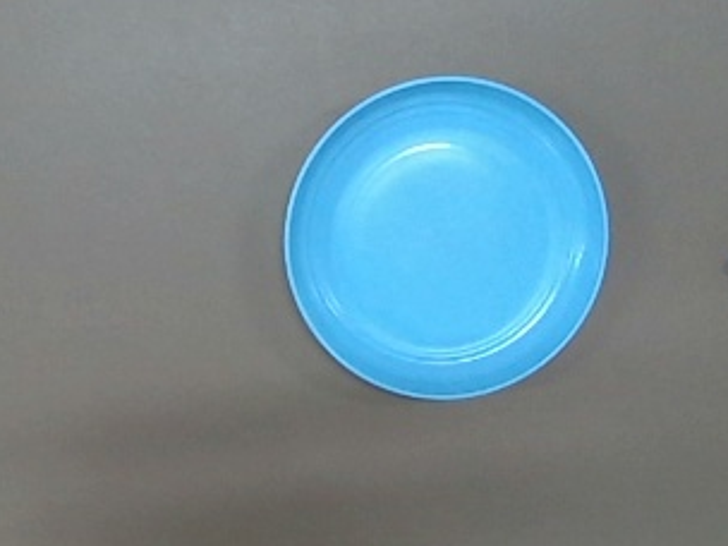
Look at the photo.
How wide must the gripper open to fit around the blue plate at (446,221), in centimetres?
Approximately 19.6 cm
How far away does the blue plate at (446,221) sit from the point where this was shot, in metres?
Approximately 0.580 m
